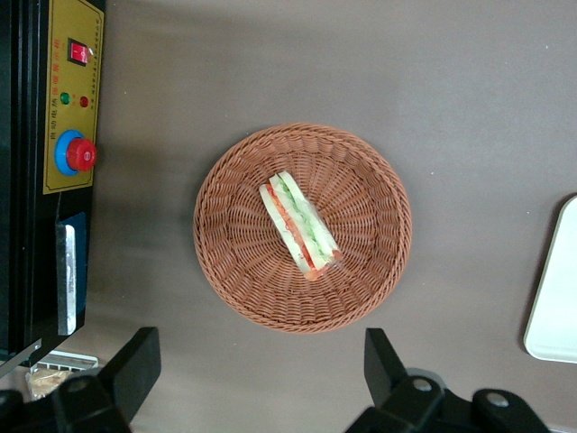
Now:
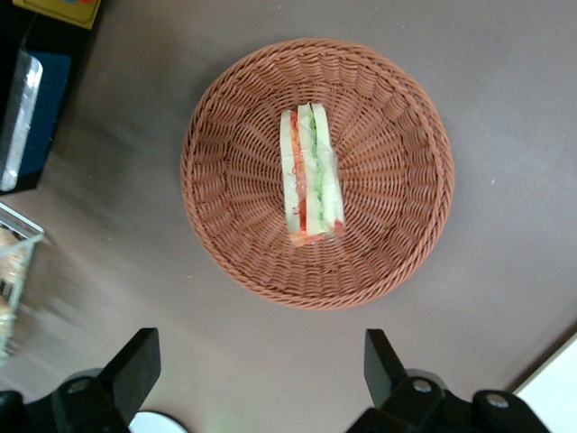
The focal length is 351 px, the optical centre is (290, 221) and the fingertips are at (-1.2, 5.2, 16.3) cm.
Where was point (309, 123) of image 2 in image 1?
[283, 188]
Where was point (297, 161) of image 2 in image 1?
[286, 220]
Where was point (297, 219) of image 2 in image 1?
[305, 261]
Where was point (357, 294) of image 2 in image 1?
[372, 299]
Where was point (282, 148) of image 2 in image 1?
[271, 214]
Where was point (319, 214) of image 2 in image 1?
[319, 251]
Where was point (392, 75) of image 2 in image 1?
[327, 133]
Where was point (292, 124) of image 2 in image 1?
[270, 193]
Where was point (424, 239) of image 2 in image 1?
[401, 236]
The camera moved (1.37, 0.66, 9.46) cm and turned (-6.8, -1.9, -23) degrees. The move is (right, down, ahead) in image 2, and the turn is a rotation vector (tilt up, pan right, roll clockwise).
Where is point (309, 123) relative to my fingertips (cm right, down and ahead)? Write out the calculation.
Match in image 1: (283, 188)
Lens distortion: small
With the camera's turn undone = (283, 188) rotated by (6.8, 1.9, 23) degrees = (316, 149)
Shift in y = 149 - 123 = 26 px
Pixels from centre = 149 - 221 = -72 px
Depth = (focal length · move down - pixels from centre · move ahead) / shift = (351 · 0.66 - (-72) · 9.46) / 26 = (231.66 - (-681.12)) / 26 = 912.78 / 26 = 35.1 cm
Right of the camera = (x - centre x) · depth / focal length = (309 - 290) · 35.1 / 351 = 1.9 cm
Down from the camera = (y - centre y) · depth / focal length = (123 - 221) · 35.1 / 351 = -9.8 cm
From the fingertips = (right, down, depth) - fingertips = (1.9, -9.8, 35.1) - (-1.2, 5.2, 16.3) = (3.1, -15.0, 18.8) cm
Between the fingers? no
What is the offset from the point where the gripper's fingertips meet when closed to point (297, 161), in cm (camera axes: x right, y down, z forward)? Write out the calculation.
Match in image 1: (286, 220)
Lens distortion: small
With the camera's turn undone = (286, 220) rotated by (6.8, 1.9, 23) degrees = (306, 180)
Shift in y = 180 - 161 = 19 px
Pixels from centre = 180 - 221 = -41 px
Depth = (focal length · move down - pixels from centre · move ahead) / shift = (351 · 0.66 - (-41) · 9.46) / 19 = (231.66 - (-387.86)) / 19 = 619.52 / 19 = 32.6 cm
Right of the camera = (x - centre x) · depth / focal length = (297 - 290) · 32.6 / 351 = 0.7 cm
Down from the camera = (y - centre y) · depth / focal length = (161 - 221) · 32.6 / 351 = -5.6 cm
From the fingertips = (right, down, depth) - fingertips = (0.7, -5.6, 32.6) - (-1.2, 5.2, 16.3) = (1.9, -10.8, 16.3) cm
Between the fingers? no
